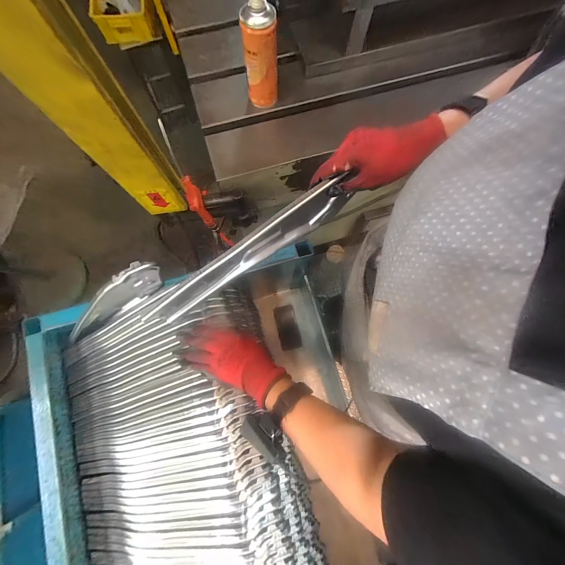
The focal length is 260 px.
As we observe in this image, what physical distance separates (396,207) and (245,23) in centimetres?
44.3

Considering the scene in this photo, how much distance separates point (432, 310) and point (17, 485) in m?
1.668

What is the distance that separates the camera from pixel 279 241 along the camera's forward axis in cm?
42.4

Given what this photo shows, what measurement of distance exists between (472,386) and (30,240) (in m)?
2.408

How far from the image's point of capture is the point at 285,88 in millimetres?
601

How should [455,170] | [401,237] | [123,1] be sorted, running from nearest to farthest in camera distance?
[455,170]
[401,237]
[123,1]

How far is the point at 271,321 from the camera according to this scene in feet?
3.072

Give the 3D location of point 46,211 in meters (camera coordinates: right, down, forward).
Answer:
(-1.523, -0.454, 1.646)

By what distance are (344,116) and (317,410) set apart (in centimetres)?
66.1

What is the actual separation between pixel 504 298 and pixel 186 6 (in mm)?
893

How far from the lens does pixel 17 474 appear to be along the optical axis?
3.432ft

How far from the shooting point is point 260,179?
23.03 inches

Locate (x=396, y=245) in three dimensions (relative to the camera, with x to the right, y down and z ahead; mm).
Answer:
(103, -33, 229)

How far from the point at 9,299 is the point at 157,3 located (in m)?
1.872

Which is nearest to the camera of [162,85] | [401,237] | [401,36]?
[401,237]

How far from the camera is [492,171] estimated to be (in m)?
0.170

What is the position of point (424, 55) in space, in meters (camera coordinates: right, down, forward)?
(0.348, -0.558, 0.626)

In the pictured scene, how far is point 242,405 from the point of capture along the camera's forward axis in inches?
17.41

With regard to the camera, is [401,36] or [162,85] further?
[162,85]

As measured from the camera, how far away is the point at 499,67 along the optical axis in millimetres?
616

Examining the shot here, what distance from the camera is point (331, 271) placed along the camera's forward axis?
130.9cm

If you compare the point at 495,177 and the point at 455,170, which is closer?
the point at 495,177

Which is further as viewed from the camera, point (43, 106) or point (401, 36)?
point (401, 36)
